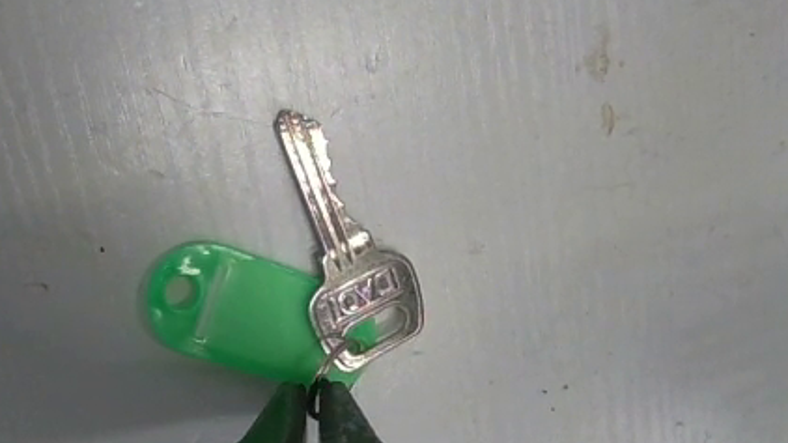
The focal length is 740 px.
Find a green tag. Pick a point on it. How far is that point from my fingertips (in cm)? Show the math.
Where the fingertips would meet: at (316, 395), depth ≈ 14.9 cm
Green tag: at (226, 307), depth ≈ 14.0 cm
Ahead = object depth - fingertip depth = 14.0 - 14.9 = -0.9 cm
Right of the fingertips ≈ -1.7 cm
Down from the fingertips ≈ -1.8 cm
Distance = √(ahead² + right² + down²) = √((-0.9)² + (-1.7)² + (-1.8)²) = 2.6 cm
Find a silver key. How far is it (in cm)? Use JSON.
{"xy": [372, 285], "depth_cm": 15.1}
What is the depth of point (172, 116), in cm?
12.9
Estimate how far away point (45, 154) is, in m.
0.124
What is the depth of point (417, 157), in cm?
14.7
